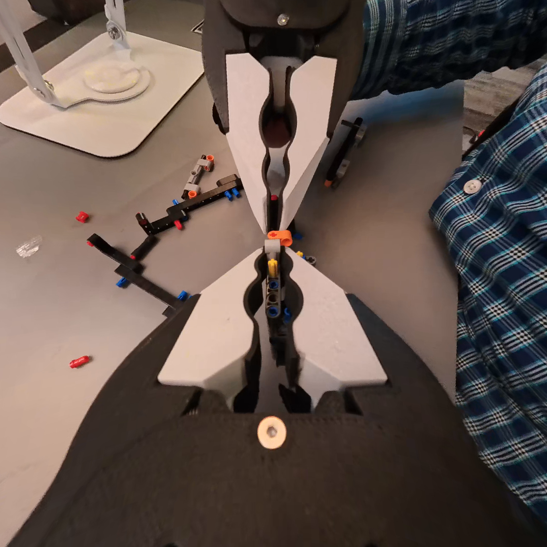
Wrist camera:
Next: depth of the bench near x=385, y=236 minus depth of the narrow lego beam assembly near x=273, y=293. Round it.
Answer:
about 11 cm
How far is the plaid sleeve near x=443, y=38 from where the picture was taken? Round it.
Answer:
about 22 cm
Now determine: point x=405, y=355 or point x=516, y=443, which is farther from the camera?
Answer:
point x=516, y=443
How far is point x=405, y=355 away from point x=481, y=347? Round it.
Answer:
about 17 cm
how much farther is point x=421, y=153 compared to point x=387, y=35
Round it.
Answer:
about 7 cm
Checking: how far is point x=295, y=42 from my camera right now? Round it.
Answer:
about 13 cm
Camera distance of point x=481, y=347? Round it.
Answer:
about 18 cm
